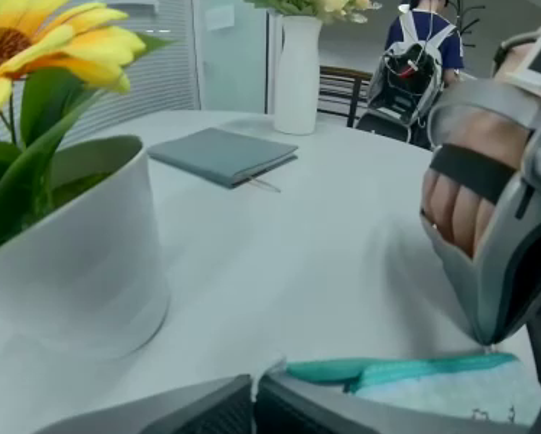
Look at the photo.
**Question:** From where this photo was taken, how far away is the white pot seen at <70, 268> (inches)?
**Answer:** 2.0 in

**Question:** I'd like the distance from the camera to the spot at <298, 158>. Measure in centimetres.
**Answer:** 34.8 cm

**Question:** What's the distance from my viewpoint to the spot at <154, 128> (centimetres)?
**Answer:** 55.5 cm

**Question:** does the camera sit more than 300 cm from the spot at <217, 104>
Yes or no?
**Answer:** no

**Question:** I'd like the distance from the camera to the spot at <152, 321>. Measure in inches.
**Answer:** 3.9 in

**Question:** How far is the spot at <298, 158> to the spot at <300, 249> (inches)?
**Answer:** 8.3 in

